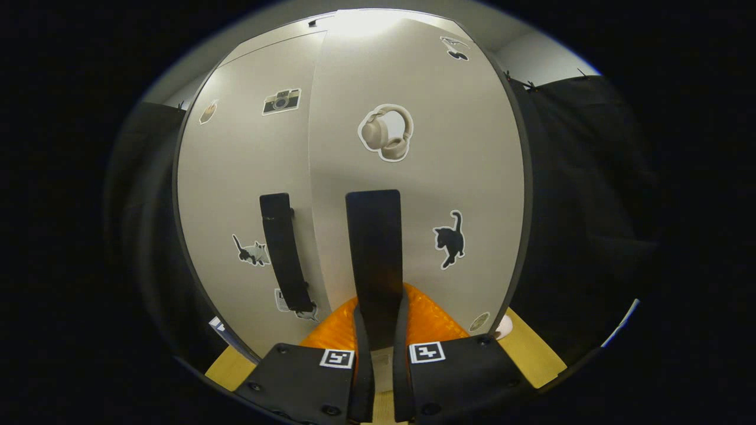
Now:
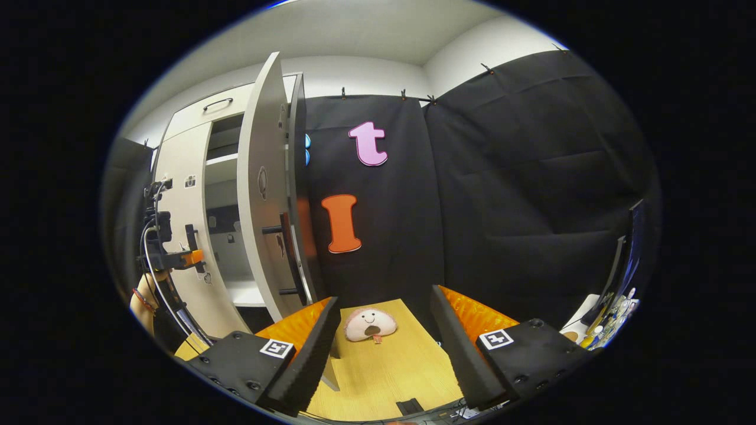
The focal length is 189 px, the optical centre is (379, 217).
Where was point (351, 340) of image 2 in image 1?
hidden
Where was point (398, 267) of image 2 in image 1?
hidden
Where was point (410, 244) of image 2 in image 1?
hidden
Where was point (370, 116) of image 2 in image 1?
hidden
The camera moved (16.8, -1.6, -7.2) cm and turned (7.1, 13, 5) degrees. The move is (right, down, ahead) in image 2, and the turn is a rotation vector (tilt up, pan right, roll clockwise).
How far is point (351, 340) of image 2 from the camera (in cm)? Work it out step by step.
In image 1: hidden, so can't triangulate
Estimated depth ≈ 30.5 cm
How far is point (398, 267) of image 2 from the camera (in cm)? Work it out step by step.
In image 1: hidden, so can't triangulate
Estimated depth ≈ 57.0 cm
